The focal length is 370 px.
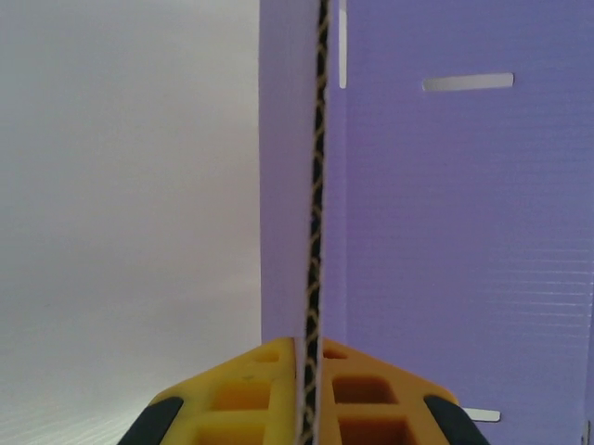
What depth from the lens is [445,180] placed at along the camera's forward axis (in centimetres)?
17.5

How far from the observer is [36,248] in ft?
0.636

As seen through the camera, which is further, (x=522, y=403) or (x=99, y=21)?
(x=99, y=21)

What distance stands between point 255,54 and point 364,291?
299mm

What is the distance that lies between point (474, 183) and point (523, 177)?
2.2 cm

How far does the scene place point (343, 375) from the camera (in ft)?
0.233

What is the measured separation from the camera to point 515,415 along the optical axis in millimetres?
175

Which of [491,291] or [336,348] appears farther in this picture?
[491,291]

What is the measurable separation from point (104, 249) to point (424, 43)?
20.8 centimetres

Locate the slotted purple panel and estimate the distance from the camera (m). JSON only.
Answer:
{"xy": [445, 233], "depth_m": 0.176}

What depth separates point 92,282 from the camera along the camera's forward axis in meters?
0.206

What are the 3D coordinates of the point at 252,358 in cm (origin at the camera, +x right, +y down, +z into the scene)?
(-0.9, 2.9, 7.9)

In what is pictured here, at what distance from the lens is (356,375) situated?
71mm

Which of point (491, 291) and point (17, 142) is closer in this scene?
point (491, 291)

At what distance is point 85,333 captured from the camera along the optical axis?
0.640 ft

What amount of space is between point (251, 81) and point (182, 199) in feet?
0.535

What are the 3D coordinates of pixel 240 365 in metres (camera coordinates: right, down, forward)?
(-0.011, 0.030, 0.075)

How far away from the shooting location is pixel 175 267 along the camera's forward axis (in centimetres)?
24.3
